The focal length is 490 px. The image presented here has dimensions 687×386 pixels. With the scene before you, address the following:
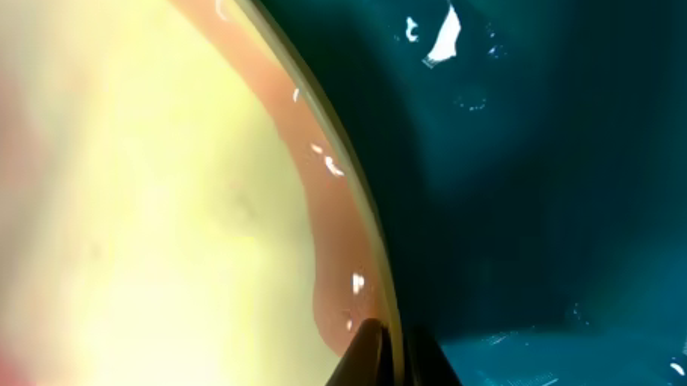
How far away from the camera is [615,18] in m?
0.07

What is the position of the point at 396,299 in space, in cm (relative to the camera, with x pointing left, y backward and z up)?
(-1.1, -10.0, -2.2)

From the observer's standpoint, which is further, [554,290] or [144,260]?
[144,260]

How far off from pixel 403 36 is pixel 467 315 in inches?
2.17

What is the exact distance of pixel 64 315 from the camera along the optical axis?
13.6 centimetres

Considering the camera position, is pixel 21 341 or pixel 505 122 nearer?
pixel 505 122

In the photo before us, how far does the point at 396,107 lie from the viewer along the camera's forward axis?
0.277 feet

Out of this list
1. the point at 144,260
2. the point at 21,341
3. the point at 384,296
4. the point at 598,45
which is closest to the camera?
the point at 598,45

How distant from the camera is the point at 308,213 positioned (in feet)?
0.33

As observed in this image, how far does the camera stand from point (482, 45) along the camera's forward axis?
0.247 ft

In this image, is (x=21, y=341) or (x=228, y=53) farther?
(x=21, y=341)

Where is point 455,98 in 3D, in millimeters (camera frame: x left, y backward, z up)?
(-19, -80, 16)

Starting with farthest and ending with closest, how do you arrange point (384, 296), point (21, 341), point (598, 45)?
point (21, 341) > point (384, 296) > point (598, 45)

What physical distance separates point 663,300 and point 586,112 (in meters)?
0.04

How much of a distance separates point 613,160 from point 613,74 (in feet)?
0.05

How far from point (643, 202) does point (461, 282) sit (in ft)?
0.12

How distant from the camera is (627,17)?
6.7 centimetres

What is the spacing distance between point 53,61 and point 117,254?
0.04 m

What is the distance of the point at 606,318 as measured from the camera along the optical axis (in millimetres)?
86

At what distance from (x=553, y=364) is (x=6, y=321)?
0.14 meters

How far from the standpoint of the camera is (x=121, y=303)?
127mm

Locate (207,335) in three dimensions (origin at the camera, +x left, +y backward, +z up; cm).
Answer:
(3.1, -11.9, -3.3)

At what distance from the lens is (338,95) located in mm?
88
